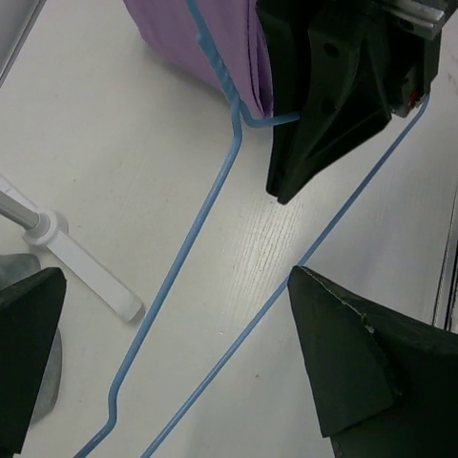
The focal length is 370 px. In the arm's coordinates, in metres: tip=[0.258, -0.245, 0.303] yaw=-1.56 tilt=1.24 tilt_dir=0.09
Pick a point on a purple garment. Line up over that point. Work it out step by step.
Purple garment: pixel (165, 23)
Spot straight below the gripper: (243, 334)
Error right in the image ≈ -0.064 m
Error up in the image ≈ 0.361 m
Image right, in the arm's axes = (cos(yaw), sin(yaw)) = (cos(-1.56), sin(-1.56)) = (0.011, -1.000)
Image up, in the arm's axes = (-sin(yaw), cos(yaw)) = (1.000, 0.011)
Move = error right × image right + error up × image up = -0.064 × (0.011, -1.000) + 0.361 × (1.000, 0.011) = (0.360, 0.068) m
New position = tip + move = (0.258, -0.245) + (0.360, 0.068) = (0.618, -0.177) m
Length of the move = √(0.360² + 0.068²) = 0.366 m
Lined up already (within 0.02 m)? 0.366 ≥ 0.02, so no
